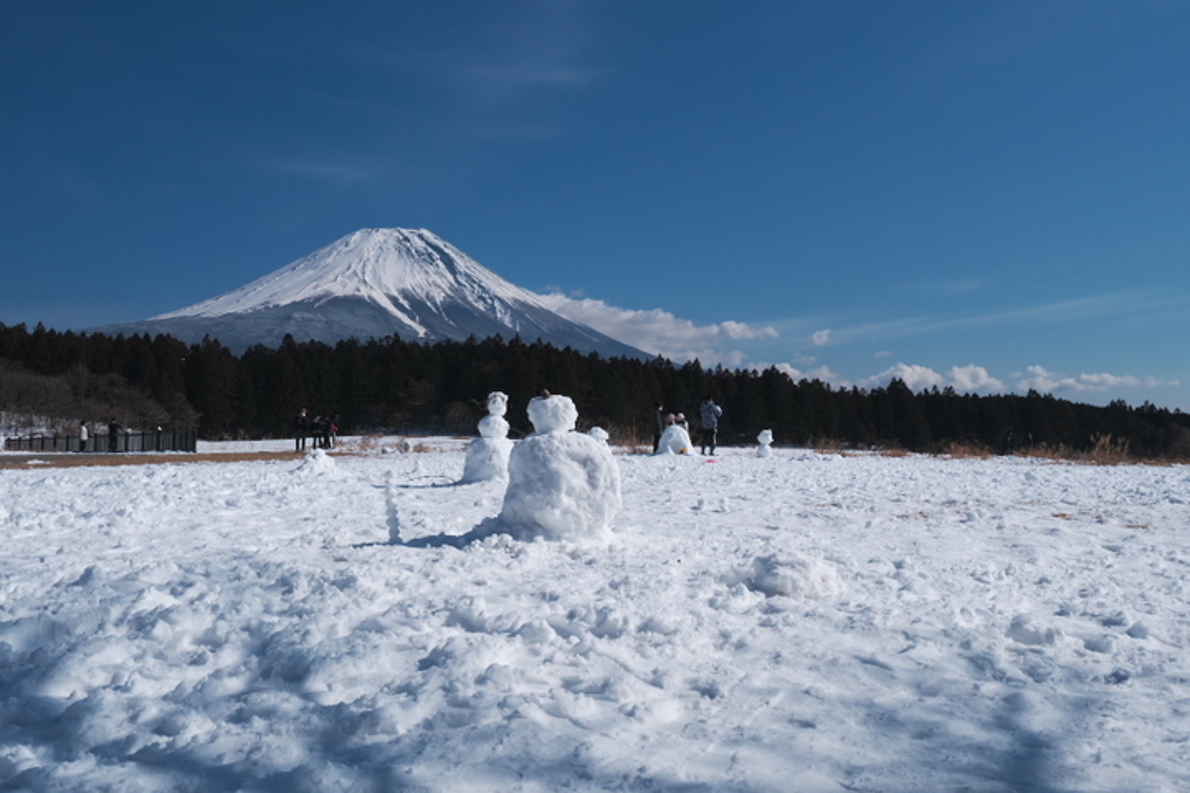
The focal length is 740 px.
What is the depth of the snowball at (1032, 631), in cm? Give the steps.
Opposite edges: (1011, 620), (1053, 643)
Physical size ≈ 26.1 cm
Size in the image = √((1053 − 1011)² + (643 − 620)²) = 48 px
Depth = focal length × physical size / size in the image = 740 × 26.1 / 48 = 402.4 cm
